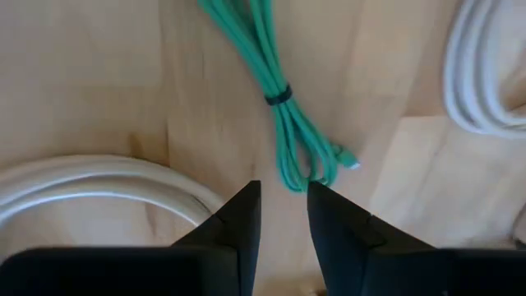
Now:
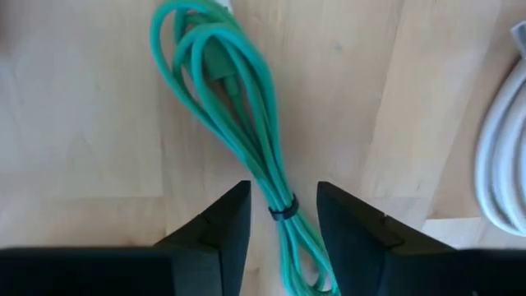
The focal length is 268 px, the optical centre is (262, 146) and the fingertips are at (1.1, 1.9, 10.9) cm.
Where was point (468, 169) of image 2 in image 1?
[437, 74]
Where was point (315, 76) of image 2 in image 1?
out of view
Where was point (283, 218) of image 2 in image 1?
[279, 101]
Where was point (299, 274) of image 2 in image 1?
[295, 162]
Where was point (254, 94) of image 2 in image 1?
out of view
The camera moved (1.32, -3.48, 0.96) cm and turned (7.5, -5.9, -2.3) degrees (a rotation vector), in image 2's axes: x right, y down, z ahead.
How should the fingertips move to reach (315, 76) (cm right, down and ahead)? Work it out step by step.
Same point in image 1: out of view, so can't triangulate
Depth ~ 11.1 cm
Right of the camera = (x - centre x) * depth / focal length = (315 - 262) * 11.1 / 268 = 2.2 cm
Down from the camera = (y - centre y) * depth / focal length = (76 - 146) * 11.1 / 268 = -2.9 cm
Offset = (right, down, depth) - fingertips = (2.2, -2.9, 11.1) - (1.1, 1.9, 10.9) = (1.1, -4.8, 0.2) cm
If I closed now, would that point be between the fingertips? no
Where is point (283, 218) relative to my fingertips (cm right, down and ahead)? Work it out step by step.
Same point in image 1: (279, 101)
Lens distortion: small
Without the rotation = (279, 101) rotated by (-7.5, 5.9, 2.3) degrees = (308, 137)
Parallax in y = 137 - 218 = -81 px
Pixels from centre = 137 - 146 = -9 px
Depth = (focal length * move down - pixels from centre * move ahead) / parallax = (268 * (-3.48) - (-9) * 0.96) / (-81) = (-932.64 - (-8.64)) / (-81) = -924 / (-81) = 11.4 cm
Right of the camera = (x - centre x) * depth / focal length = (283 - 262) * 11.4 / 268 = 0.9 cm
Down from the camera = (y - centre y) * depth / focal length = (218 - 146) * 11.4 / 268 = 3.1 cm
Offset = (right, down, depth) - fingertips = (0.9, 3.1, 11.4) - (1.1, 1.9, 10.9) = (-0.2, 1.2, 0.5) cm
If I closed now, would that point be between the fingertips? maybe
